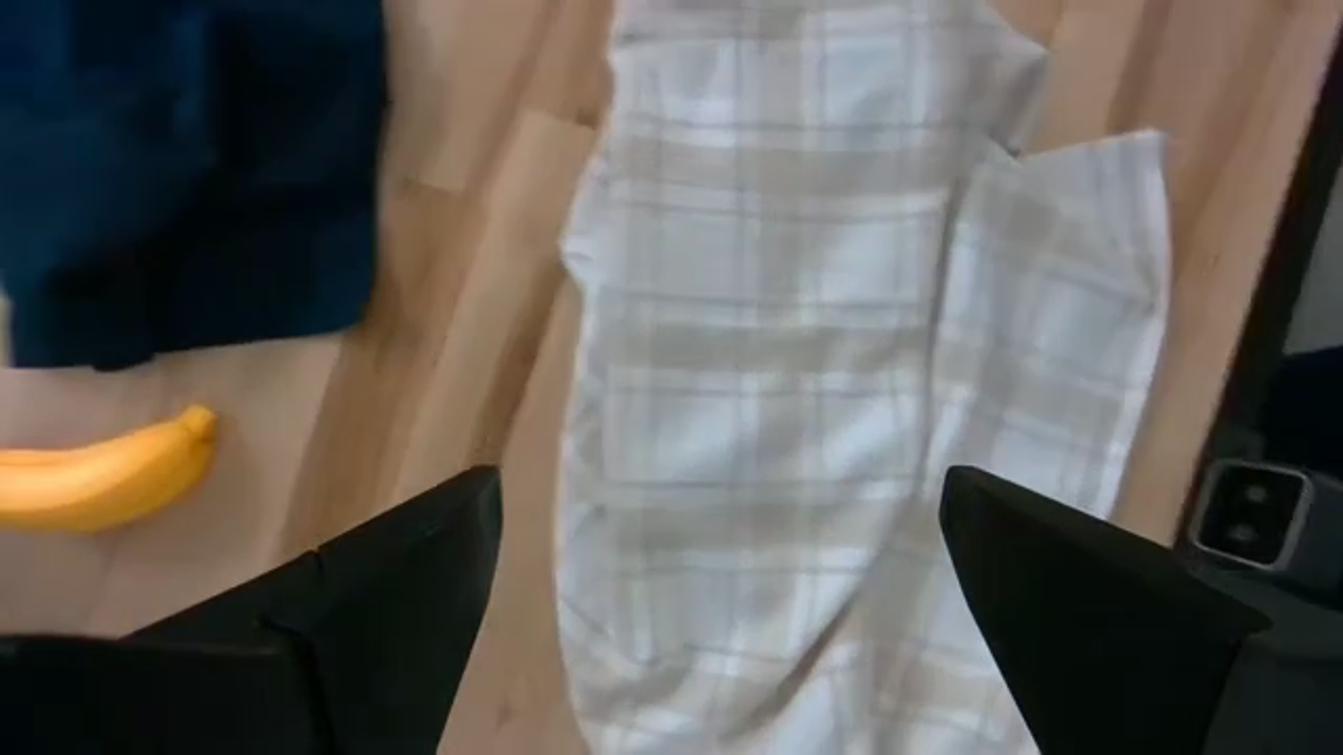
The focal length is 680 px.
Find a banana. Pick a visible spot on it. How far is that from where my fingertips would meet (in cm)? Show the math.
Where the fingertips would meet: at (738, 502), depth ≈ 11.0 cm
Banana: at (105, 466), depth ≈ 28.1 cm
Ahead = object depth - fingertip depth = 28.1 - 11.0 = 17.1 cm
Right of the fingertips ≈ -24.8 cm
Down from the fingertips ≈ 1.6 cm
Total distance = √(ahead² + right² + down²) = √(17.1² + (-24.8)² + 1.6²) = 30.2 cm
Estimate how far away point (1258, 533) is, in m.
0.28
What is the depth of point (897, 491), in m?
0.30
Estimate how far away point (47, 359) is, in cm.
28.9
